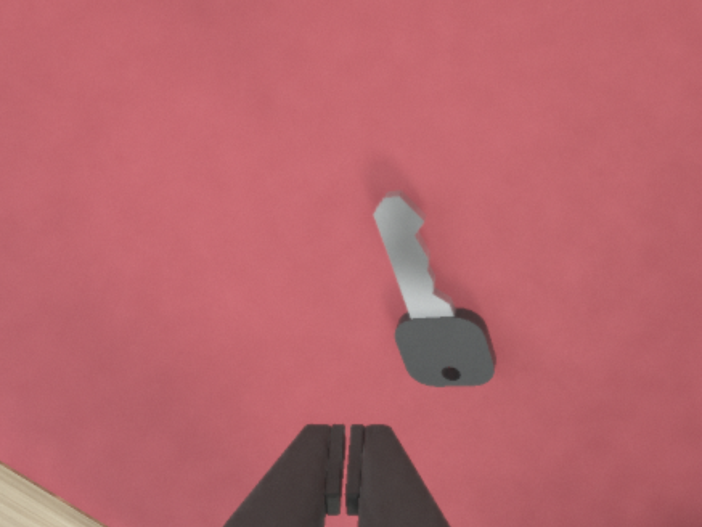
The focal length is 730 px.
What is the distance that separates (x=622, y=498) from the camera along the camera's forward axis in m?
0.161

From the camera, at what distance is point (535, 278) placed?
130mm

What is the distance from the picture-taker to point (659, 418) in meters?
0.143

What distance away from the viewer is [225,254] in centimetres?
14.9

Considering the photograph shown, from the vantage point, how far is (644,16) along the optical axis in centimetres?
9.7

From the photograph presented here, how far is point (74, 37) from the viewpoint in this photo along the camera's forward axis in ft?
0.416

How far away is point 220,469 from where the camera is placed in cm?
20.0

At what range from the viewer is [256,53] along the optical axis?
0.118 m
